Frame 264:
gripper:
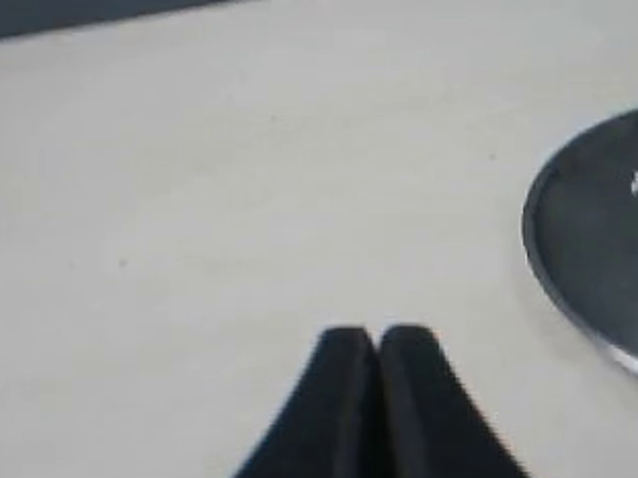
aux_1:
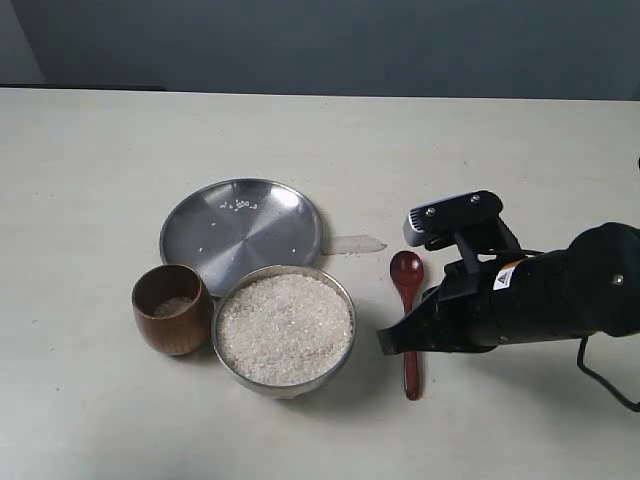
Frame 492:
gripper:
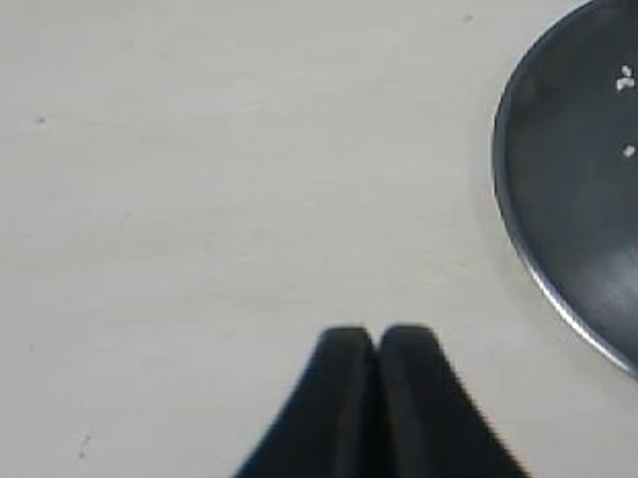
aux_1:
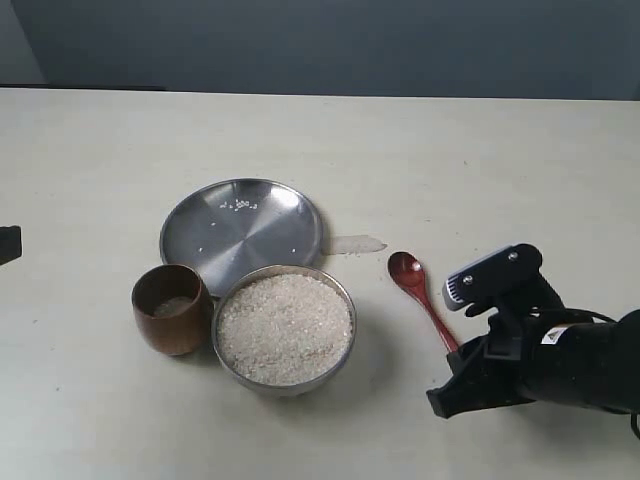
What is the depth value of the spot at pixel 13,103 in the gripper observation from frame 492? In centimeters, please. Close to 40.6 centimeters.
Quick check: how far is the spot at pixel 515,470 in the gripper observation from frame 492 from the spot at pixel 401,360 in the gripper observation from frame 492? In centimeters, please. 2.3 centimeters or so.
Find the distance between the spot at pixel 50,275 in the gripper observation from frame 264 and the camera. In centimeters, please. About 45.7 centimeters.
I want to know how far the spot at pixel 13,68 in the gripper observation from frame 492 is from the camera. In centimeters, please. Roughly 41.6 centimeters.
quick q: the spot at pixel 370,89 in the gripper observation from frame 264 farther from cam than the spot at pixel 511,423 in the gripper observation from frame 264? Yes.
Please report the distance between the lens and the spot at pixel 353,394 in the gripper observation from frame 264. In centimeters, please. 9.9 centimeters, roughly.
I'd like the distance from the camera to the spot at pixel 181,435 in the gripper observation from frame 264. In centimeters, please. It's roughly 37.2 centimeters from the lens.
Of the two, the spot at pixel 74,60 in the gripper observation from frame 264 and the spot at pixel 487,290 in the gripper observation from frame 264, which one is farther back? That would be the spot at pixel 74,60 in the gripper observation from frame 264.
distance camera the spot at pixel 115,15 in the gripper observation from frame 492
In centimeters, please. The spot at pixel 115,15 in the gripper observation from frame 492 sits about 43.0 centimeters away.
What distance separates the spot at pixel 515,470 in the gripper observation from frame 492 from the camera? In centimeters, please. Estimated at 8.6 centimeters.
